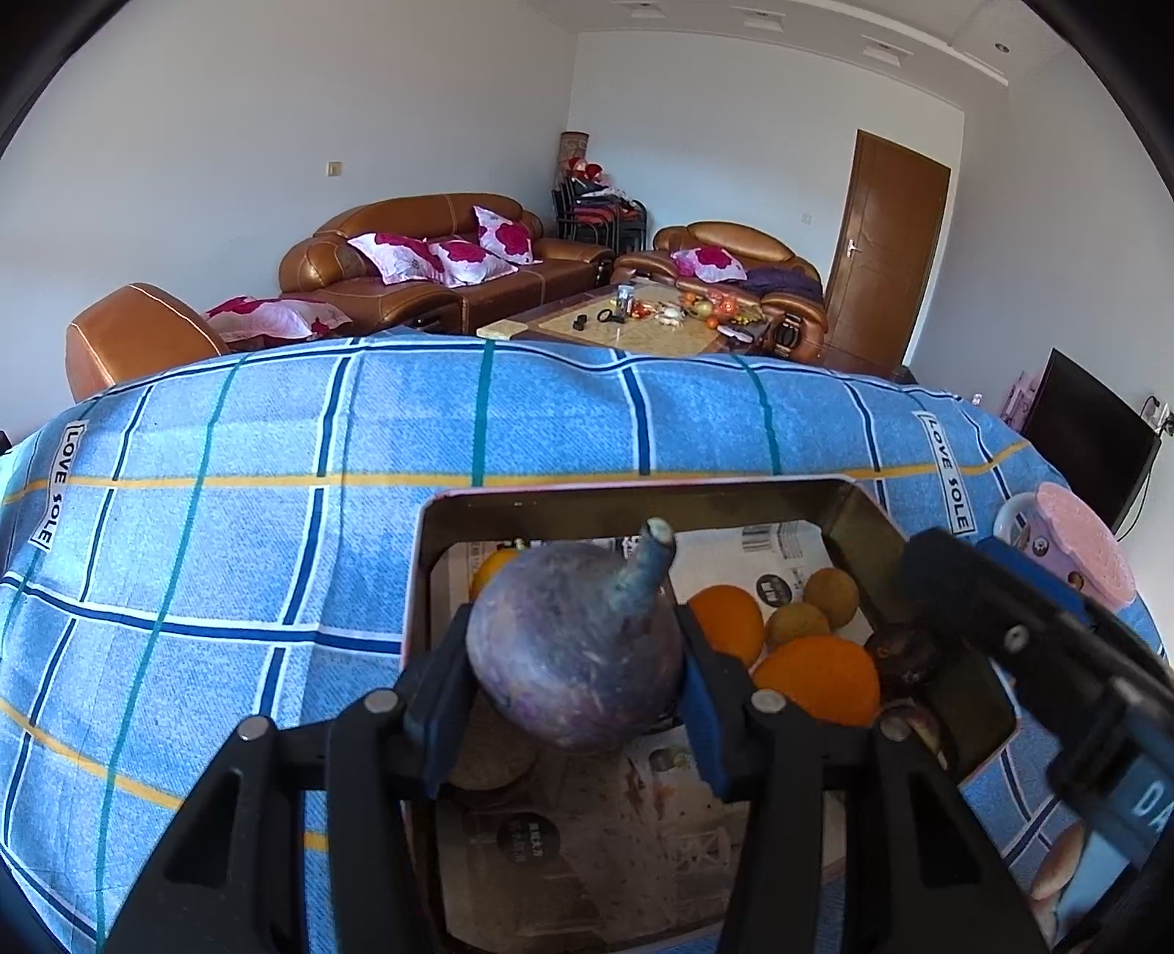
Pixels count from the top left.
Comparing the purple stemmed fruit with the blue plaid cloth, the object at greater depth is the blue plaid cloth.
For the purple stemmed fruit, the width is 43 millimeters.
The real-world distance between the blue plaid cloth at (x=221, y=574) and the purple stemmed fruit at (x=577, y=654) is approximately 181 millimeters.
